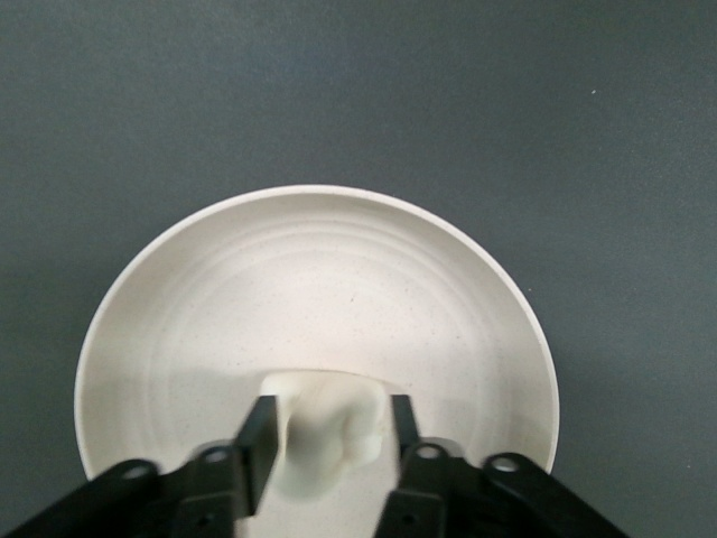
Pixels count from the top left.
the plate @ (169, 325) depth (from camera) - 7.3 inches
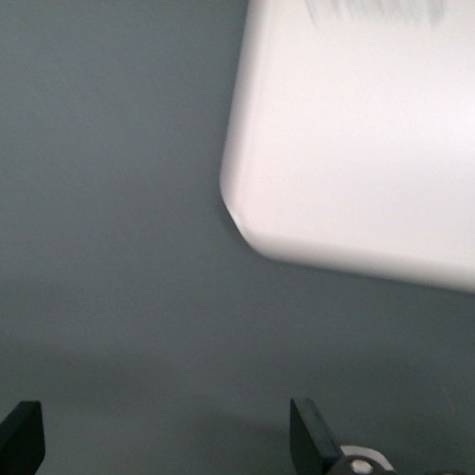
the tray @ (387, 143) depth (from camera) - 10.9 inches
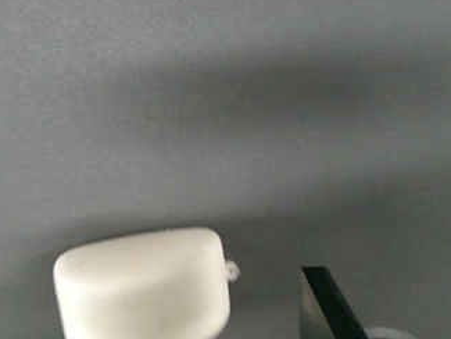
the bun @ (142, 299) depth (from camera) - 7.2 inches
